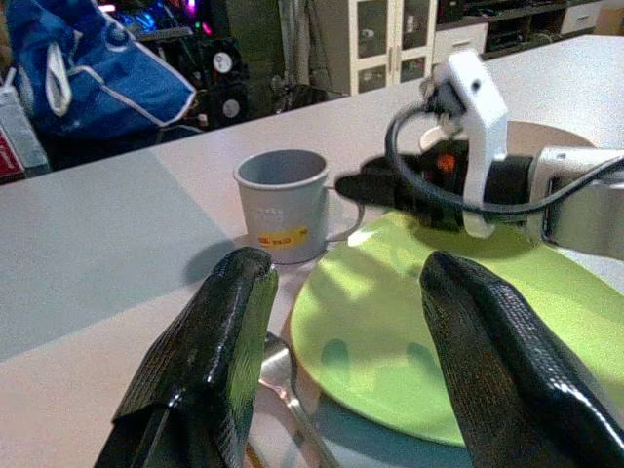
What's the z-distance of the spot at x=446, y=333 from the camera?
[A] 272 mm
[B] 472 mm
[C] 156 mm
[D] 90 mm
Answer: [D] 90 mm
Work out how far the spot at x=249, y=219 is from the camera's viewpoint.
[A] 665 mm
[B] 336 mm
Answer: [B] 336 mm
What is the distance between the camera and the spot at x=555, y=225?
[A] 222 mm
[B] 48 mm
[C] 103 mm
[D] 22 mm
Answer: [A] 222 mm
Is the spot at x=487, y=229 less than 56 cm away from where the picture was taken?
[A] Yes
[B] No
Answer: [A] Yes
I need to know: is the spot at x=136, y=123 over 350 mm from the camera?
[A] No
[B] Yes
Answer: [B] Yes
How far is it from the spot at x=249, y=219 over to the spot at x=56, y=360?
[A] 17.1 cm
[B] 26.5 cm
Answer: [A] 17.1 cm
